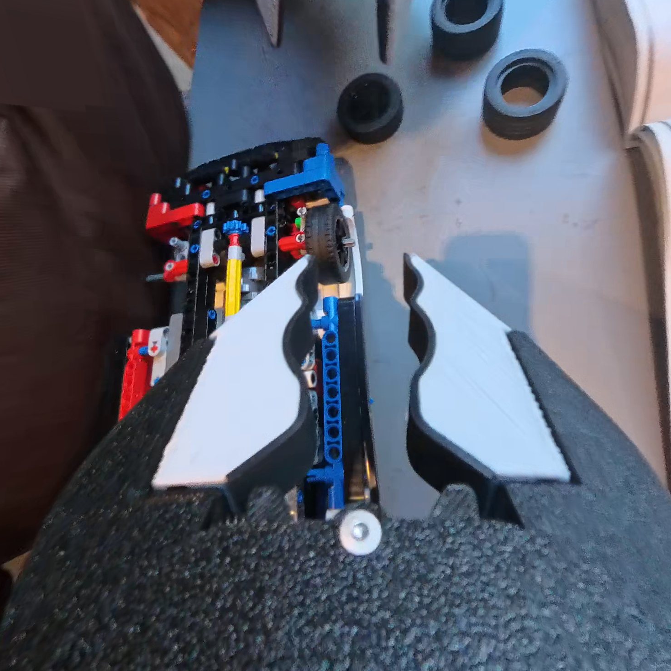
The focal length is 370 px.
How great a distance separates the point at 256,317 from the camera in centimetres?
10.4

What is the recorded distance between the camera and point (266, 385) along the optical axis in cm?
8.3

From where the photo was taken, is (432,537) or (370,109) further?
(370,109)

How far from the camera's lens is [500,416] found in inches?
2.87

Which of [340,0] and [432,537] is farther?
[340,0]

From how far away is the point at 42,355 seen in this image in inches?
7.48

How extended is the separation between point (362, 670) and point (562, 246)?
210mm

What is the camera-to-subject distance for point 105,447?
73mm

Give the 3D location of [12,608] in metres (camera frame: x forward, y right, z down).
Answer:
(0.056, -0.042, 0.035)

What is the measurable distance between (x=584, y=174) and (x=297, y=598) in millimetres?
235

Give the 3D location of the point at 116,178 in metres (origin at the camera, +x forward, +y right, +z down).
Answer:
(0.216, -0.126, -0.093)

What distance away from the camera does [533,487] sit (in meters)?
0.062

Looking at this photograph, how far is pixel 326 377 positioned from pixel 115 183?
17.0 cm

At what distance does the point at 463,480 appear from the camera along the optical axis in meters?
0.067

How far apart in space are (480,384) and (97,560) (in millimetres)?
72

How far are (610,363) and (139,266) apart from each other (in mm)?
272

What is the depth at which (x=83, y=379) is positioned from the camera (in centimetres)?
20.5

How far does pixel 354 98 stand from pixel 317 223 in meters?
0.114

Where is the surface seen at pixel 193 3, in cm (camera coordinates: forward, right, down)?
(78.4, -32.0, -75.4)

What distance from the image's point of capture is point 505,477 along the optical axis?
0.209 ft
